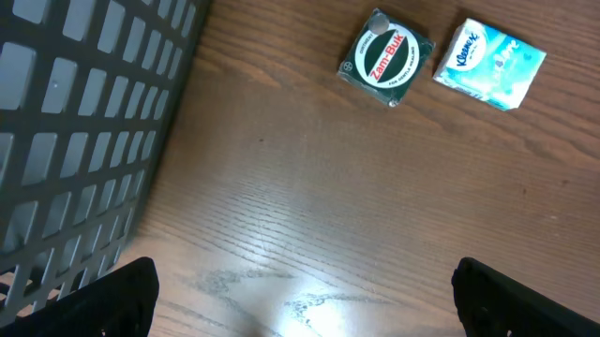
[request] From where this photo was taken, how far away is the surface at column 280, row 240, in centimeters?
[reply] around 31.3 centimeters
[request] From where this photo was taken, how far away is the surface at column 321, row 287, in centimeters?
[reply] around 31.6 centimeters
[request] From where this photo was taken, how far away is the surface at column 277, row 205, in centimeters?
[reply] around 31.0 centimeters
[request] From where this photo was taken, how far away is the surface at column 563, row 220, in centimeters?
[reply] around 29.5 centimeters
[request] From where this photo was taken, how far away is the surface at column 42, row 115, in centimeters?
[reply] around 13.7 centimeters
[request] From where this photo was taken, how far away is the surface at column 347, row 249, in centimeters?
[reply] around 31.0 centimeters
